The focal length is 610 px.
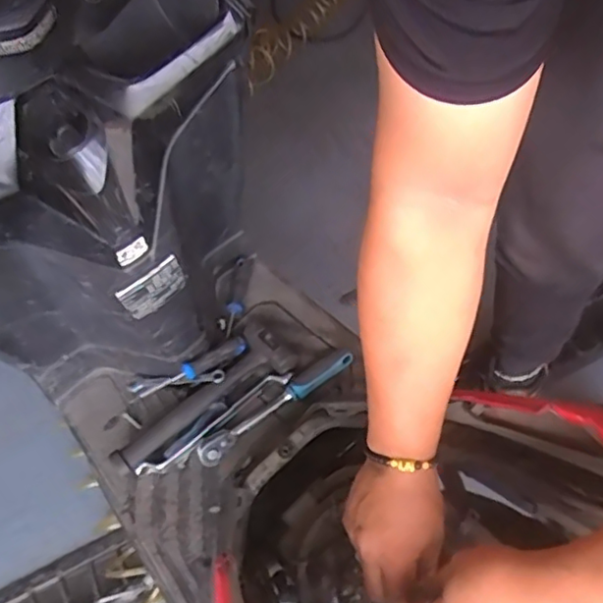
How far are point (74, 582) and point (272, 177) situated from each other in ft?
2.977

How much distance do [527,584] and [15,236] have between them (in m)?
0.513

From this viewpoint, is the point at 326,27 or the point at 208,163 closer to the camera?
the point at 208,163

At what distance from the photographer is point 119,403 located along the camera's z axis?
35.83 inches

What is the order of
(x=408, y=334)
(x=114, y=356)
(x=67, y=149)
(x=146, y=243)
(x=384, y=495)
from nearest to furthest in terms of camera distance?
(x=408, y=334) → (x=384, y=495) → (x=67, y=149) → (x=146, y=243) → (x=114, y=356)

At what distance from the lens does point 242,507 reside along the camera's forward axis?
0.660m

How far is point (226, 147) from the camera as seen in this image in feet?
2.446

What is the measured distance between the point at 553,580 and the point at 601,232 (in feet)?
1.381

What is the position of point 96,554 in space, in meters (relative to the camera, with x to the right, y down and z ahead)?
(-0.350, 0.432, 1.054)

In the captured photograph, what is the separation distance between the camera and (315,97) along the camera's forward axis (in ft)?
4.880

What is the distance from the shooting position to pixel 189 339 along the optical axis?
83.5 cm

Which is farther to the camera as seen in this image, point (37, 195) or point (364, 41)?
point (364, 41)

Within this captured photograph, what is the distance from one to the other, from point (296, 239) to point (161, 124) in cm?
80.1

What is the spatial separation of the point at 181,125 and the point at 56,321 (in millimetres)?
327

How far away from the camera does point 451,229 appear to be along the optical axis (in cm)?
43.9

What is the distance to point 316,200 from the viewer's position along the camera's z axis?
56.33 inches

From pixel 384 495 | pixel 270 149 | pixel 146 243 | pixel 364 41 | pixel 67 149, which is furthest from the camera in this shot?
pixel 364 41

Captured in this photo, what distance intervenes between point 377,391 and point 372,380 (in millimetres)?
10

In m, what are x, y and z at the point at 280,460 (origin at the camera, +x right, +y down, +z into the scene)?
(-0.024, 0.178, 0.690)

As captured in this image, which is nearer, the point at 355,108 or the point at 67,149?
the point at 67,149

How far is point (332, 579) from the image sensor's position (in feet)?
1.986

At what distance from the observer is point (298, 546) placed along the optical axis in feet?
2.069

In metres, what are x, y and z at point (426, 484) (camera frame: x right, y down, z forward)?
(0.105, 0.154, 0.517)
